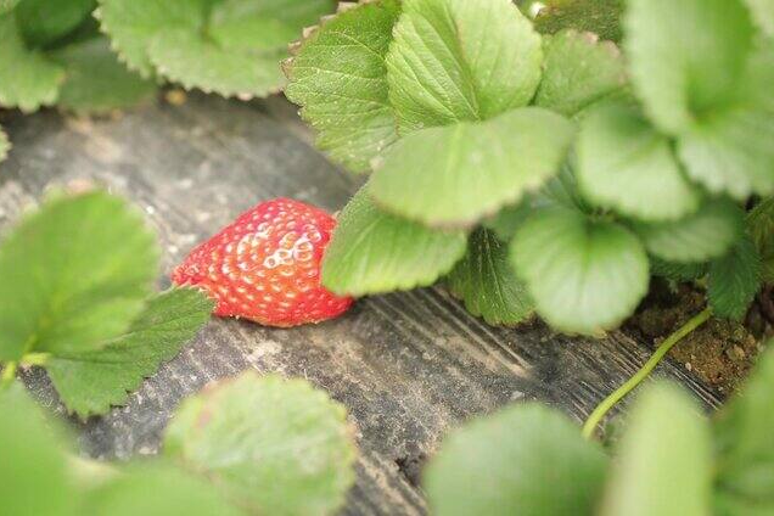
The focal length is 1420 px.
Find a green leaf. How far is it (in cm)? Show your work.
Position in the image: (471, 166)
Edge pixels: (371, 195), (573, 134)
Apparent span = √((573 − 371)² + (195 − 134)²) = 211 px
Actual span ≈ 4.7 cm
Distance from the camera = focal length × actual span ÷ apparent span = 1420 × 4.7 ÷ 211 = 31.6 cm
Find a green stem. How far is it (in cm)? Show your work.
Position in the image: (643, 371)
Edge pixels: (583, 431), (708, 308)
Apparent span = √((708 − 583)² + (431 − 308)²) = 175 px
Actual span ≈ 4.5 cm
Distance from the camera = focal length × actual span ÷ apparent span = 1420 × 4.5 ÷ 175 = 36.5 cm
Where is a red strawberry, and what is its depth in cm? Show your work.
Position in the image: (268, 267)
Edge pixels: (170, 276), (321, 259)
Apparent span = √((321 − 170)² + (276 − 259)²) = 152 px
Actual span ≈ 4.1 cm
Distance from the camera = focal length × actual span ÷ apparent span = 1420 × 4.1 ÷ 152 = 38.3 cm
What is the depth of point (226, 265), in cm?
38.1
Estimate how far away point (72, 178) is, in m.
0.446
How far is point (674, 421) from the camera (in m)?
0.266
